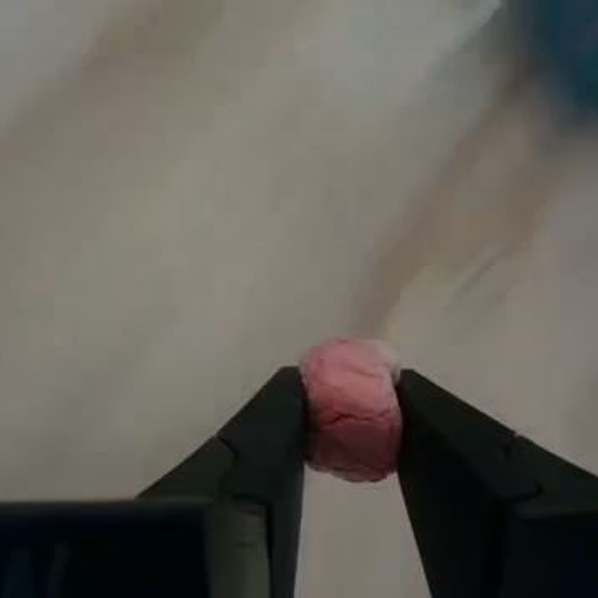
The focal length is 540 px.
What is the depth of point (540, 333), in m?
0.227
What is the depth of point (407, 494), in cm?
9.3
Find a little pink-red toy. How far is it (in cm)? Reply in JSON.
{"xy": [351, 371], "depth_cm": 9.6}
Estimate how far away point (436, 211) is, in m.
0.221
